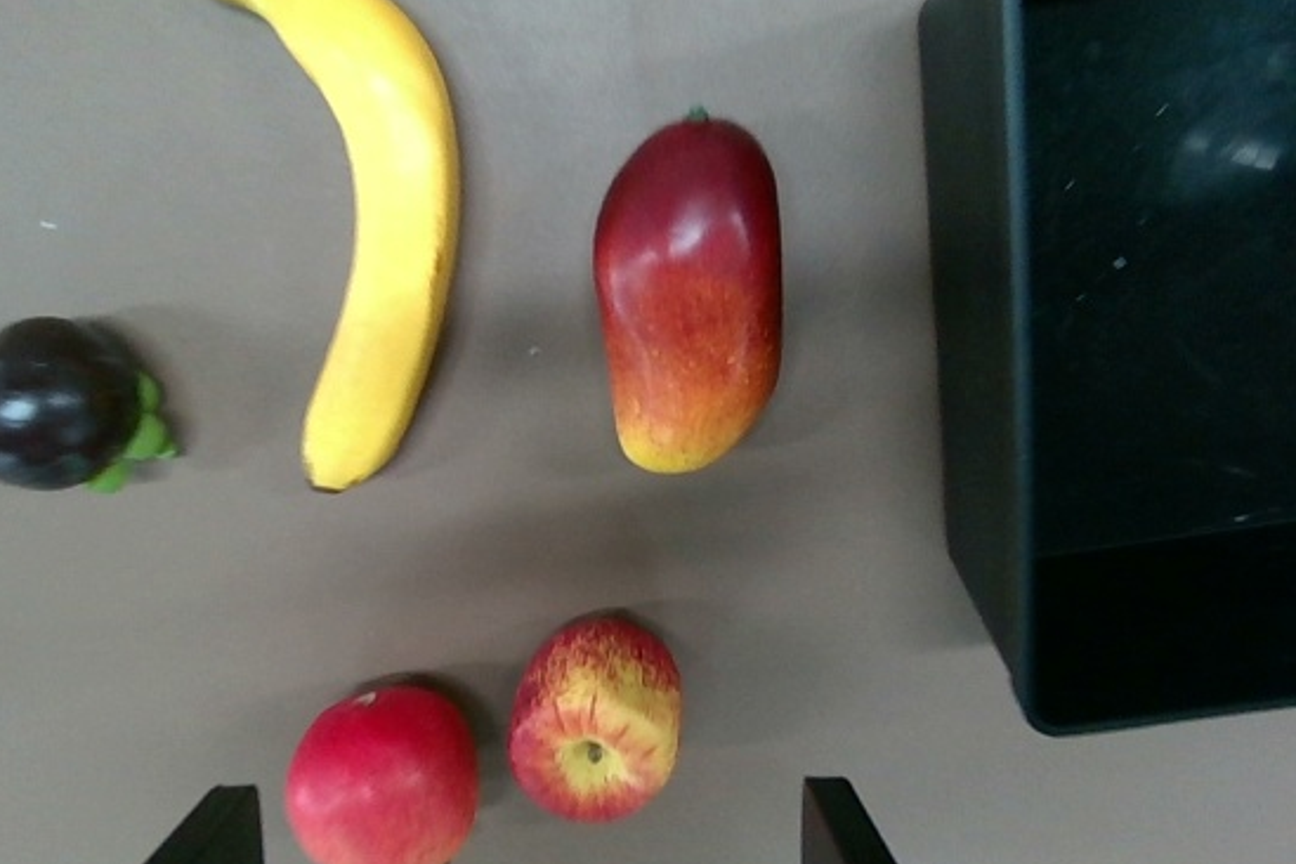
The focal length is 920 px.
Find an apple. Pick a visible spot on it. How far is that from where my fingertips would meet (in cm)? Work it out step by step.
Where the fingertips would meet: at (537, 802), depth: about 16.4 cm
Apple: at (593, 716), depth: about 33.4 cm
Forward = object depth - fingertip depth = 33.4 - 16.4 = 17.0 cm
Right of the fingertips: about 1.0 cm
Down from the fingertips: about 3.3 cm
Straight-line distance = sqrt(forward^2 + right^2 + down^2) = sqrt(17.0^2 + 1.0^2 + 3.3^2) = 17.3 cm
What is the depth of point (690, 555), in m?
0.380
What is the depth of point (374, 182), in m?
0.300
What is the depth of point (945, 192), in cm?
30.4
